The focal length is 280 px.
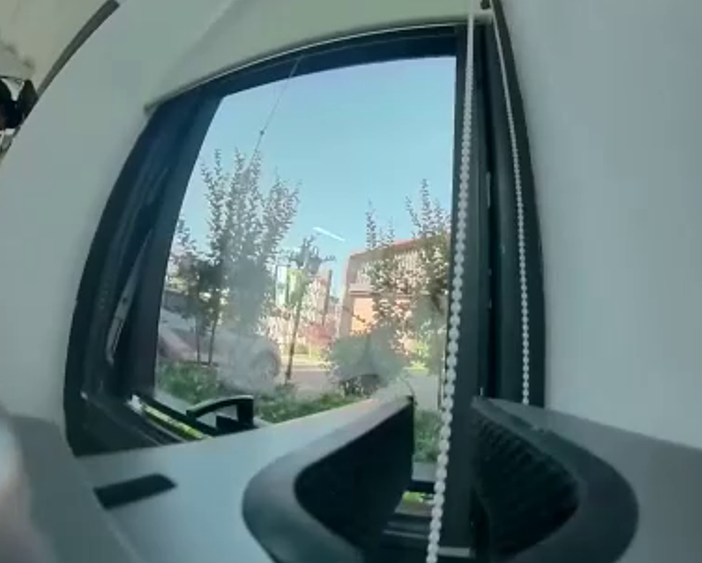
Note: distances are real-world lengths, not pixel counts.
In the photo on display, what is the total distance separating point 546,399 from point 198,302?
0.565m

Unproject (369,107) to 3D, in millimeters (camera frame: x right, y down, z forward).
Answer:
(18, -296, 438)

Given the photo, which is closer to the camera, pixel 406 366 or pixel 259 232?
pixel 406 366

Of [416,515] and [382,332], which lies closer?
[416,515]

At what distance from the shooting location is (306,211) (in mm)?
454

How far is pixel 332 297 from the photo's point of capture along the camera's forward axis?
0.416 meters

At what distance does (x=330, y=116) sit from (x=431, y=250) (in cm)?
31.2

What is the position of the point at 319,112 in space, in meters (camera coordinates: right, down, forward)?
(-0.072, -0.304, 0.483)

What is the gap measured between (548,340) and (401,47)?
53.7cm

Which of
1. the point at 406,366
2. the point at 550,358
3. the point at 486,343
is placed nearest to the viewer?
the point at 550,358

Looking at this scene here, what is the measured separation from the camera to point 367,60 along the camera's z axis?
45.0 centimetres

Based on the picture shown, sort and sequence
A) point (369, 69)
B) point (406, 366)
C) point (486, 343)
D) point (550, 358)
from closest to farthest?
point (550, 358), point (486, 343), point (406, 366), point (369, 69)

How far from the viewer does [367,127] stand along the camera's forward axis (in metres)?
0.432

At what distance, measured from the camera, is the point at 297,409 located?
0.419 m

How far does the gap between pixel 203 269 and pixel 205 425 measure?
0.897 feet

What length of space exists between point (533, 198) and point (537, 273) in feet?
0.233

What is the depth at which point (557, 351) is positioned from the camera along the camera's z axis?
0.156m

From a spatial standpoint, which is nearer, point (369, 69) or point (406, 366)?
point (406, 366)

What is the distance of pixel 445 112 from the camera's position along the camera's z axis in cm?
37.7

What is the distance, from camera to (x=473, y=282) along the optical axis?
9.61 inches

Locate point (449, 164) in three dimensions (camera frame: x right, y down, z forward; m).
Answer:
(0.134, -0.168, 0.363)

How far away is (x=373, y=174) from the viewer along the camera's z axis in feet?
1.358

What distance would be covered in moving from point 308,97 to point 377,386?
20.64 inches
